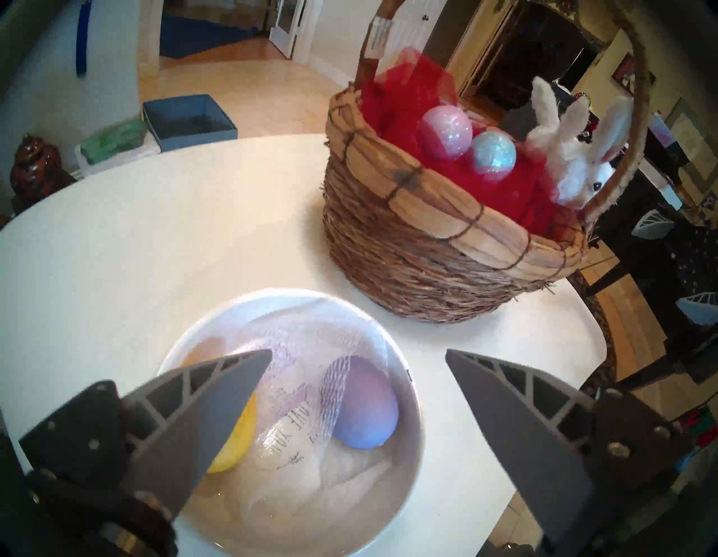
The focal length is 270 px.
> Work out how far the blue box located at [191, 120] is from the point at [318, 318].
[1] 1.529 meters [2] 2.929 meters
[1] 1.529 meters
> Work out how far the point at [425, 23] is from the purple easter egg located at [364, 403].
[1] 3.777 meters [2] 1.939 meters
[1] 3.777 meters
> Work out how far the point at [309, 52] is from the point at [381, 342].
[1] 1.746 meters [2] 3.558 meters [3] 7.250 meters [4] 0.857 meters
[2] 3.558 meters
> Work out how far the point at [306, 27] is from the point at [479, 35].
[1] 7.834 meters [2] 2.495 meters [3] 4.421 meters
[2] 2.495 meters
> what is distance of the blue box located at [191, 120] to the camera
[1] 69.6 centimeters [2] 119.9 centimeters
[2] 119.9 centimeters
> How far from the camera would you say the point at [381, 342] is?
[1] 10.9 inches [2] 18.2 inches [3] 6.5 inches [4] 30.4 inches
[3] 6.5 inches
